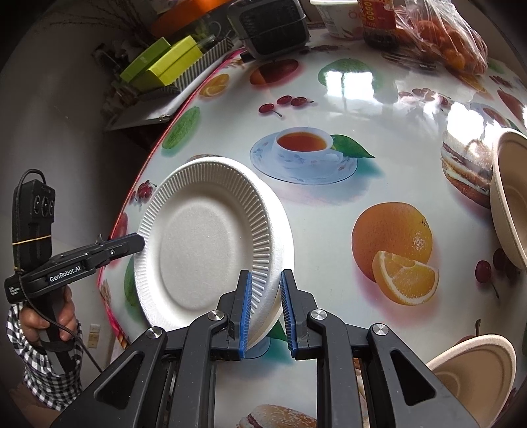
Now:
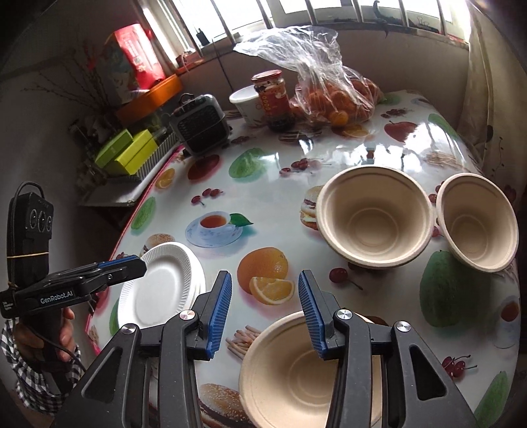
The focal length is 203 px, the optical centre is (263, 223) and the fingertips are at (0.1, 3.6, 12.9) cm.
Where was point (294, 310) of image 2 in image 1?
[432, 320]
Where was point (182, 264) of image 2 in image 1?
[242, 208]
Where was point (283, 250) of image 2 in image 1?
[425, 213]
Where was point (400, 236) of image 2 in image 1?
out of view
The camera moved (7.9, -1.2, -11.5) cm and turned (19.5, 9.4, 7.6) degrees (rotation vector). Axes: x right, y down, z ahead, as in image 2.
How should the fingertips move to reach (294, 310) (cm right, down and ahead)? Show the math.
Match in image 1: (432, 320)
Lens distortion: too large to triangulate
Depth: about 20.3 cm
Right of the camera: about 3.4 cm
Down from the camera: about 9.3 cm
Offset = (right, down, depth) - fingertips = (3.4, 9.3, 20.3) - (0.1, 3.6, 12.9) = (3.3, 5.7, 7.4) cm
Would the fingertips close on that exact spot? no
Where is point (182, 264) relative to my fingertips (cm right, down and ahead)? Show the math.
Match in image 1: (242, 208)
Lens distortion: too large to triangulate
Depth: about 26.9 cm
Right of the camera: about -11.5 cm
Down from the camera: about 5.8 cm
Offset = (right, down, depth) - fingertips = (-11.5, 5.8, 26.9) - (0.1, 3.6, 12.9) = (-11.6, 2.2, 14.0) cm
Would the fingertips close on that exact spot? no
